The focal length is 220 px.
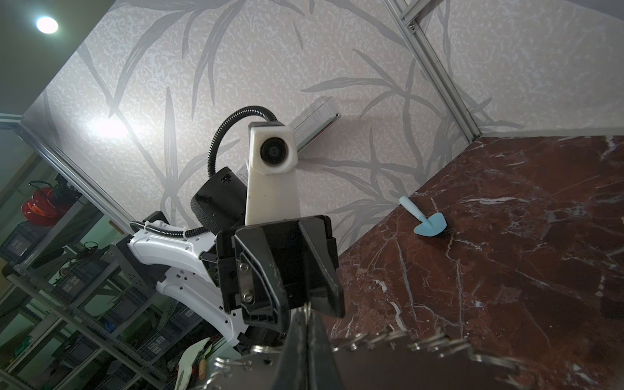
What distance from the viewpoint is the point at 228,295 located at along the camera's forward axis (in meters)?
0.181

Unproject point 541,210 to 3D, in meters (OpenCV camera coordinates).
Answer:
(0.403, 0.021, 0.371)

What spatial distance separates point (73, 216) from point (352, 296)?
8.358 ft

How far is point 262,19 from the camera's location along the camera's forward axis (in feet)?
2.062

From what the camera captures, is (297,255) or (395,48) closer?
(297,255)

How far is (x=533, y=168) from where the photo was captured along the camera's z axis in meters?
0.444

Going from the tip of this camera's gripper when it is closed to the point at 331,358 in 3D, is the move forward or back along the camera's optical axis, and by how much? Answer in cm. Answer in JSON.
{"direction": "back", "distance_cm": 2.7}

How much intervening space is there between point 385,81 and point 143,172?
812mm

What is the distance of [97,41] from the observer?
0.619 m

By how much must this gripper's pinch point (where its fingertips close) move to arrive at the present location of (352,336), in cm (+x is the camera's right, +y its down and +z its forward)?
(10.2, 21.9, 35.9)

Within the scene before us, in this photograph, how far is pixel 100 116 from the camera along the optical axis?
665 millimetres

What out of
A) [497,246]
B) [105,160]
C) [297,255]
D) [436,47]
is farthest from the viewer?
[105,160]

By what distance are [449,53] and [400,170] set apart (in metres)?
0.325

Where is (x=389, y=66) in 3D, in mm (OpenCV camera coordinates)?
(263, -373, 671)

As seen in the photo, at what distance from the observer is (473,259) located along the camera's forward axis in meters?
0.392

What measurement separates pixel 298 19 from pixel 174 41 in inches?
14.19

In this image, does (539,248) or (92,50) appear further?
(92,50)

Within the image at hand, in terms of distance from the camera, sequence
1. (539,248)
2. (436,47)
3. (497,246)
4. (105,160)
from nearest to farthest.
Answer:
(539,248), (497,246), (436,47), (105,160)

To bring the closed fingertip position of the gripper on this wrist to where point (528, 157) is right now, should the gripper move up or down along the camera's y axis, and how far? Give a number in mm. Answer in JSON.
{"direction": "up", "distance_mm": 131}

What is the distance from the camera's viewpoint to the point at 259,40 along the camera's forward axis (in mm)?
640

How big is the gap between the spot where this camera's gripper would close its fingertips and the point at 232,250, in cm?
11.0

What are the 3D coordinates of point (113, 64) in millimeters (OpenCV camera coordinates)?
(-549, -359, 635)

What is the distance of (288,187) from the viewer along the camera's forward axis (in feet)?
0.624

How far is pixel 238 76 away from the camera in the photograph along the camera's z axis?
65.9 cm

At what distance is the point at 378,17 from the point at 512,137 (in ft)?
1.560

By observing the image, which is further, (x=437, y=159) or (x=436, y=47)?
(x=437, y=159)

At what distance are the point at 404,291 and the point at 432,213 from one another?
216 millimetres
